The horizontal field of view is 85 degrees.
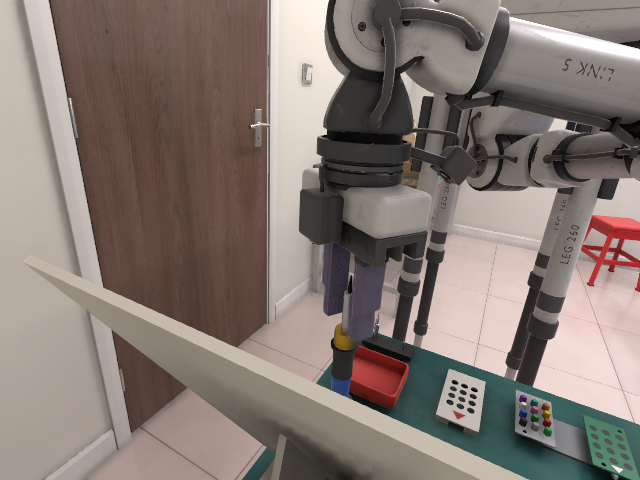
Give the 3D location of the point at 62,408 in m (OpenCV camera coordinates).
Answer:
(-0.721, 0.472, 0.984)

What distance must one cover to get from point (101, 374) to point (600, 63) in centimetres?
129.1

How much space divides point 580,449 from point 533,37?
0.392 metres

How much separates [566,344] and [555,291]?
4.709 feet

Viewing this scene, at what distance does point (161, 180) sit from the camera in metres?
1.107

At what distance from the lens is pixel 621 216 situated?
2.781 metres

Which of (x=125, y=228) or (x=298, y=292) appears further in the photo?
(x=298, y=292)

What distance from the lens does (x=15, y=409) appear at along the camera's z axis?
0.878m

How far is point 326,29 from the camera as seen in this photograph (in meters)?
0.217

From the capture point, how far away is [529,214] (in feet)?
10.113

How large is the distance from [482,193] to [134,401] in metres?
3.081

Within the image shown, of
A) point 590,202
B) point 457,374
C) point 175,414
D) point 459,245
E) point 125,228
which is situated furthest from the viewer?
point 459,245

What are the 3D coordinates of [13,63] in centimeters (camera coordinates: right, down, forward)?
(-63.6, -36.6, 72.9)

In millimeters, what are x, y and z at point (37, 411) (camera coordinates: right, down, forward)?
(-745, 452, 926)

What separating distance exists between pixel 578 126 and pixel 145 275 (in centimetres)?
119.8

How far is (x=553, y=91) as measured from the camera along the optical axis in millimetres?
235

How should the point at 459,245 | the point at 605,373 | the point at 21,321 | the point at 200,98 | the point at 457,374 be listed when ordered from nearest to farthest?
the point at 457,374
the point at 21,321
the point at 200,98
the point at 605,373
the point at 459,245

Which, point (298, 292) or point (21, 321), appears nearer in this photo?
point (21, 321)

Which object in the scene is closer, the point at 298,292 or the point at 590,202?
the point at 590,202

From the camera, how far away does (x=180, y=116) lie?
3.662 ft

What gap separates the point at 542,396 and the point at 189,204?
3.694 ft

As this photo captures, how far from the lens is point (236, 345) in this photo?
1.673 metres

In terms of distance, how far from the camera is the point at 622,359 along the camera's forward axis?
5.818 feet
